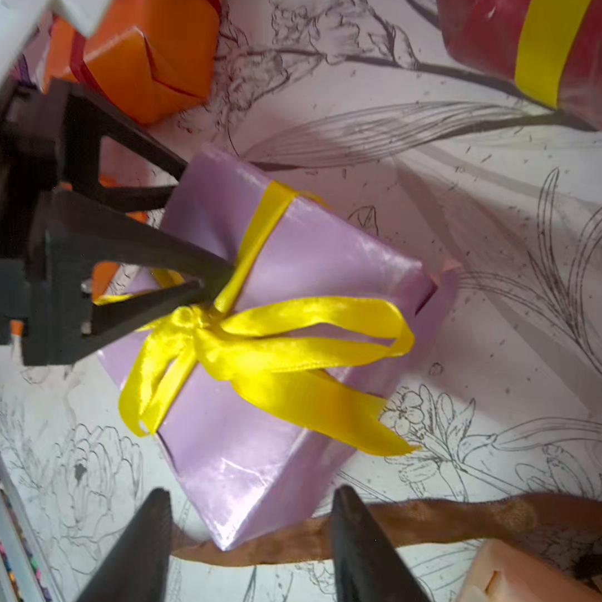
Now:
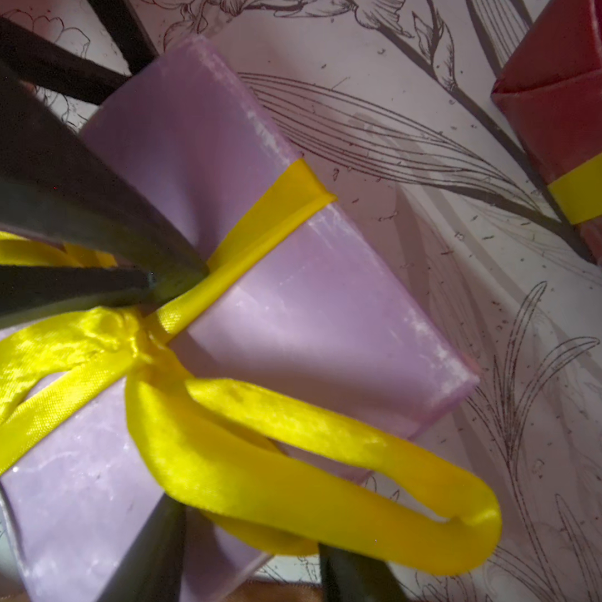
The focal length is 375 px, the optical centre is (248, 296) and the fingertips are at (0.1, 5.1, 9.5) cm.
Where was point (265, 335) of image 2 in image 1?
[274, 290]
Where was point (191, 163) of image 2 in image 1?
[212, 208]
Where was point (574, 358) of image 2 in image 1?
out of view
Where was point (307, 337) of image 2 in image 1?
[299, 281]
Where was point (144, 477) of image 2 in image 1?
[228, 401]
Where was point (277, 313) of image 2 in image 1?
[279, 275]
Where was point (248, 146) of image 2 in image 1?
[242, 188]
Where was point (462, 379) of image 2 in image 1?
[406, 268]
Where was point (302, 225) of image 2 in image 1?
[282, 217]
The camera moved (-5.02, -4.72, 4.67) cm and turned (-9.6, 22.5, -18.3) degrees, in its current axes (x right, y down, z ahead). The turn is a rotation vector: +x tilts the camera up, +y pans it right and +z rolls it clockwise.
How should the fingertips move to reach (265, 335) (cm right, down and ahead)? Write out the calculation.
In image 1: (274, 290)
Lens distortion: small
Without the rotation = (274, 290) rotated by (9.6, -22.5, 18.3) degrees = (135, 209)
Shift in x = 135 - 265 = -130 px
Pixels from centre = 135 - 248 = -113 px
Depth = (focal length × move right - pixels from centre × move ahead) / shift = (375 × (-5.02) - (-113) × 4.67) / (-130) = (-1882.5 - (-527.71)) / (-130) = -1354.79 / (-130) = 10.4 cm
Right of the camera = (x - centre x) × depth / focal length = (265 - 248) × 10.4 / 375 = 0.5 cm
Down from the camera = (y - centre y) × depth / focal length = (335 - 296) × 10.4 / 375 = 1.1 cm
Offset = (right, down, depth) - fingertips = (0.5, 1.1, 10.4) - (0.1, 5.1, 9.5) = (0.4, -4.0, 0.9) cm
Is that point where the fingertips would close? no
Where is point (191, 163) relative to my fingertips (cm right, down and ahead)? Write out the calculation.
In image 1: (212, 208)
Lens distortion: small
Without the rotation = (212, 208) rotated by (9.6, -22.5, 18.3) degrees = (92, 90)
Shift in x = 92 - 191 = -99 px
Pixels from centre = 92 - 248 = -156 px
Depth = (focal length × move right - pixels from centre × move ahead) / shift = (375 × (-5.02) - (-156) × 4.67) / (-99) = (-1882.5 - (-728.52)) / (-99) = -1153.98 / (-99) = 11.7 cm
Right of the camera ≈ -1.8 cm
Down from the camera ≈ -3.8 cm
Offset = (right, down, depth) - fingertips = (-1.8, -3.8, 11.7) - (0.1, 5.1, 9.5) = (-1.9, -8.9, 2.2) cm
Is that point where the fingertips would close? no
